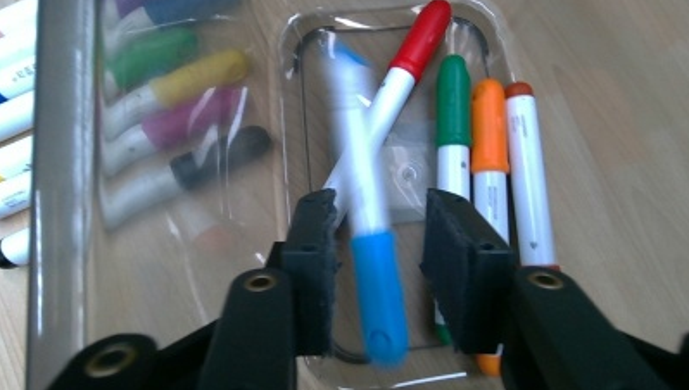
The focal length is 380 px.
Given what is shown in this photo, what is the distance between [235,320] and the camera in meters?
0.061

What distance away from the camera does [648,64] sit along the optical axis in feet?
0.658

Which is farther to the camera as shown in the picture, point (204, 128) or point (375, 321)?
point (204, 128)

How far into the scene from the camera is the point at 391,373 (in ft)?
0.566

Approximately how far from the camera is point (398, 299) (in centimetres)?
14.7

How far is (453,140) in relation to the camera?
0.171 metres

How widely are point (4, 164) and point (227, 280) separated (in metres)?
0.116

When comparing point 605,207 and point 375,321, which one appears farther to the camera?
point 605,207

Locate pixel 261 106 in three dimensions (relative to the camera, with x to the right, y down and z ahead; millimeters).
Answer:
(-43, -46, 196)

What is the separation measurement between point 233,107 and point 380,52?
0.272ft

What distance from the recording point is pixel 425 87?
0.644ft

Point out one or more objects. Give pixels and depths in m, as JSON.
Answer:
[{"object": "blurred blue-capped marker", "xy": [375, 297], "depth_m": 0.146}, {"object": "red marker", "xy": [418, 42], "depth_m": 0.183}]

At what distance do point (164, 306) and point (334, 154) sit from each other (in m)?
0.109

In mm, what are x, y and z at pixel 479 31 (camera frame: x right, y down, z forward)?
(73, -89, 203)

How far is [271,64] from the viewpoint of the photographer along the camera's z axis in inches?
7.85

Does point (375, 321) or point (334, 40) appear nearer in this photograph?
point (375, 321)

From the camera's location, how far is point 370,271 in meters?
0.150

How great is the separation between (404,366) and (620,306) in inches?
4.27
